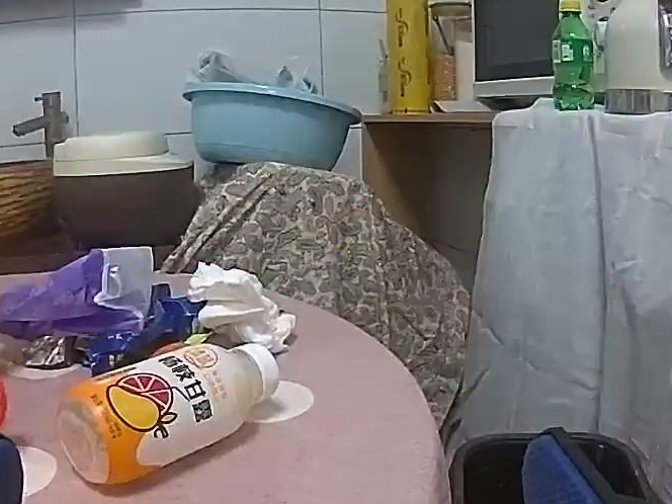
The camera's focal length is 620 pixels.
If fog creeps into the image from the bottom edge, which of the white tissue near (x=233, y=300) or the juice bottle near (x=127, y=423) is swallowed first?
A. the juice bottle
B. the white tissue
A.
To centre the white tissue by trimming the frame, which side should I trim, right or left?
A. right
B. left
A.
If this photo were turned upside down, which would then appear lower in it: the white tissue or the juice bottle near (x=127, y=423)?
A. the white tissue
B. the juice bottle
A.
In a nearest-first ordering of the white tissue and the juice bottle near (x=127, y=423) by distance from the camera, would placing the juice bottle near (x=127, y=423) first be correct or wrong?
A. wrong
B. correct
B.
For an arm entering from the left edge of the camera's view, which of the white tissue or the juice bottle near (x=127, y=423) is first in line?
A. the white tissue
B. the juice bottle
B.
Which would a tape measure from the camera show a smaller reading for, the juice bottle near (x=127, y=423) or the white tissue?
A. the juice bottle
B. the white tissue
A.
